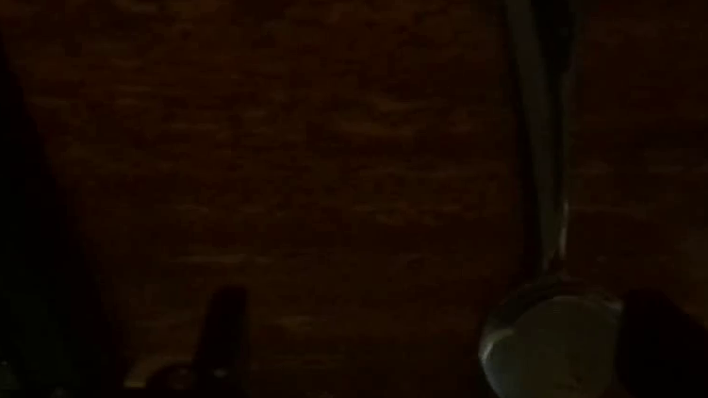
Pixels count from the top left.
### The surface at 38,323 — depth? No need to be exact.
0.17 meters from the camera.

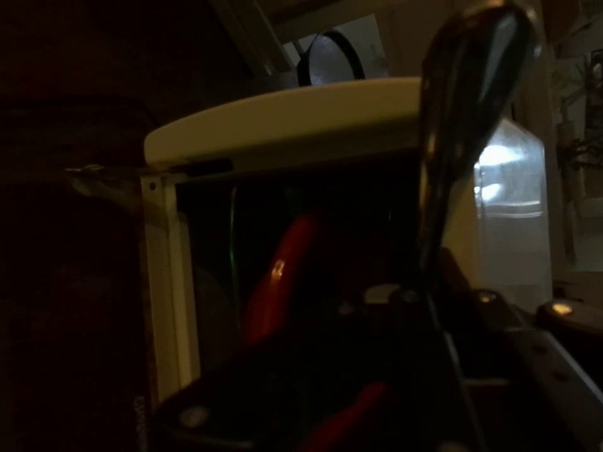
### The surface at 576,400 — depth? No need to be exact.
0.08 meters from the camera.

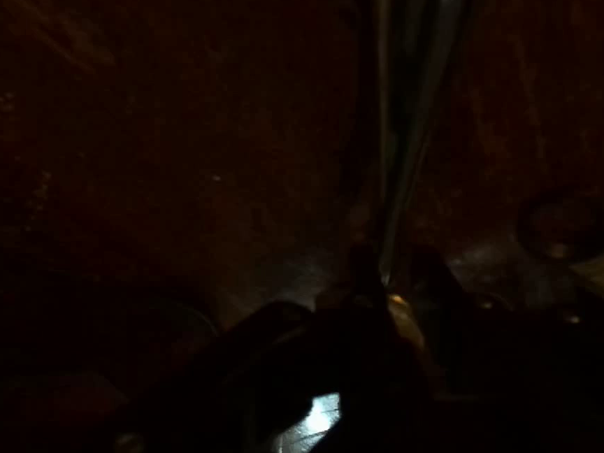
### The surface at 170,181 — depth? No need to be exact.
0.15 meters from the camera.

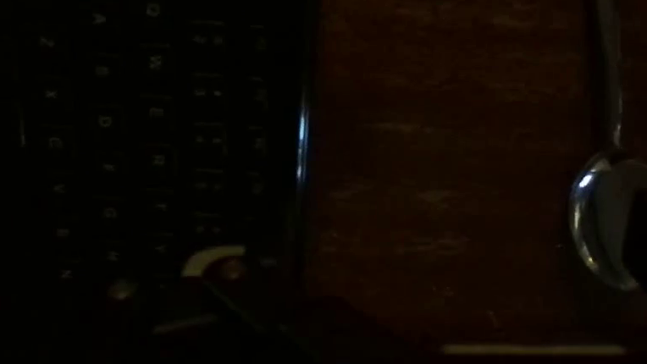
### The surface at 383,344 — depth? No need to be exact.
0.09 meters from the camera.

